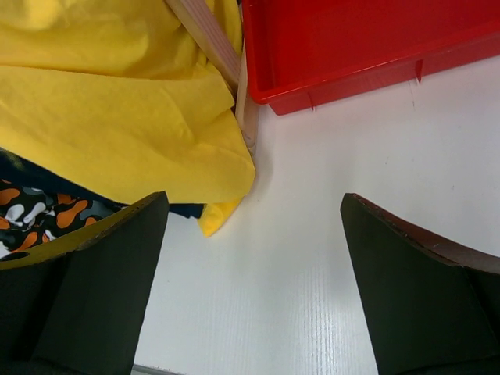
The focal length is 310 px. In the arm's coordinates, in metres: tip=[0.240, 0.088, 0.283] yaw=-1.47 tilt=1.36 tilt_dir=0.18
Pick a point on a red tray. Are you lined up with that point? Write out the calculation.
Red tray: pixel (316, 52)
Going straight down, the gripper lands at: (336, 283)
Offset right in the image ~ 0.014 m (as if seen from straight overhead; perspective puts the point's pixel left of the landing spot)
Offset up in the image ~ 0.362 m
Image right, in the arm's axes = (cos(yaw), sin(yaw)) = (cos(-1.47), sin(-1.47)) = (0.101, -0.995)
Image up, in the arm's axes = (-sin(yaw), cos(yaw)) = (0.995, 0.101)
Move = offset right * image right + offset up * image up = 0.014 * (0.101, -0.995) + 0.362 * (0.995, 0.101) = (0.362, 0.023) m
New position = tip + move = (0.240, 0.088) + (0.362, 0.023) = (0.602, 0.111) m
Distance to move = sqrt(0.362**2 + 0.023**2) = 0.363 m
Lined up (within 0.02 m)? 0.363 >= 0.02, so no
